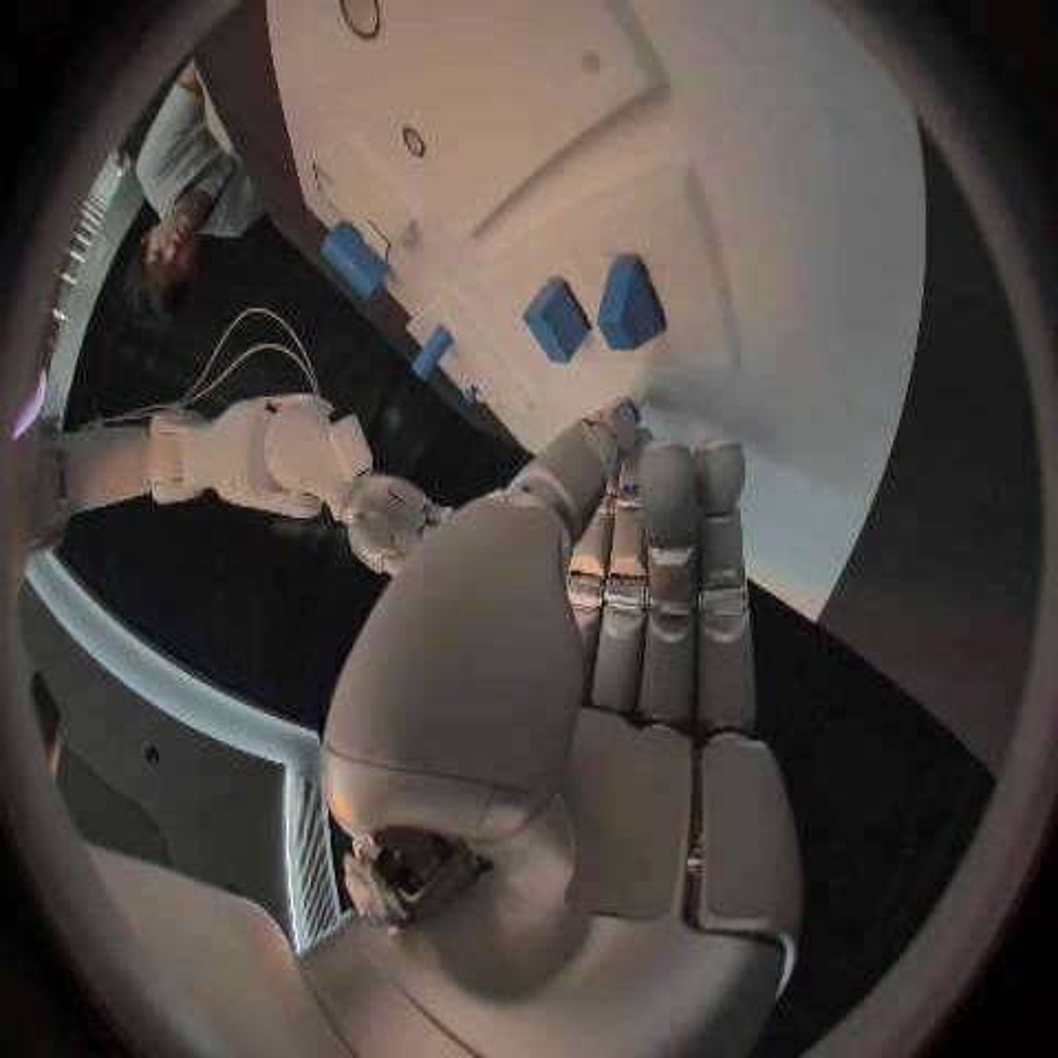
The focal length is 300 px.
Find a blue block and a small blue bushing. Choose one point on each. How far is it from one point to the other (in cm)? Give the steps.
Blue block: at (629, 314), depth ~ 7.0 cm
Small blue bushing: at (556, 320), depth ~ 9.7 cm
Offset in the image plane ~ 2.2 cm
Depth offset = 9.7 - 7.0 = 2.7 cm
Straight-line distance = sqrt(offset in the image plane**2 + depth offset**2) = sqrt(2.2**2 + 2.7**2) = 3.5 cm
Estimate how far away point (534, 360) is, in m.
0.173
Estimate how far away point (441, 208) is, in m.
0.106
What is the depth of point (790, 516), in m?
0.101
